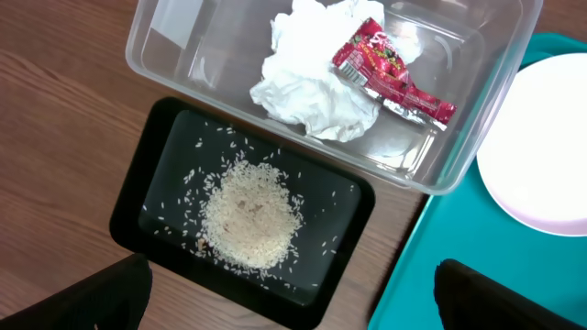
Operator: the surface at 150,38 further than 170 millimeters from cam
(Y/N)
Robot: Y.
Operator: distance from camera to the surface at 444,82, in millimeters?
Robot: About 333 millimeters.
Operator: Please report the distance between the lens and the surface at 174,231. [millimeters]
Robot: About 383 millimeters.
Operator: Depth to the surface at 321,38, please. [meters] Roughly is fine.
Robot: About 0.32 meters.
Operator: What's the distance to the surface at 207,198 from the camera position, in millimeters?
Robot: About 374 millimeters.
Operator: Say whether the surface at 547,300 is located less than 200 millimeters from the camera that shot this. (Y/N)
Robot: N.
